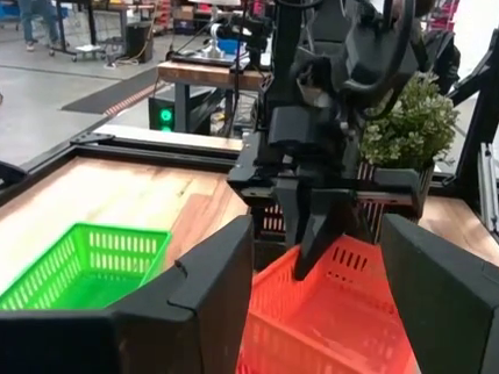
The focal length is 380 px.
Question: How far are the fingers' ends from the green basket near 101,261? [mm]
Answer: 392

Question: How much do the fingers need to go left or right to get in line with the black basket near 266,216? [mm]
Answer: 42 left

Question: Gripper needs to go left or right to reach the plant near 408,137?
Answer: right

Question: Report the distance the black basket near 266,216 lies ahead of the fingertips along the gripper's heading. [mm]
Answer: 373

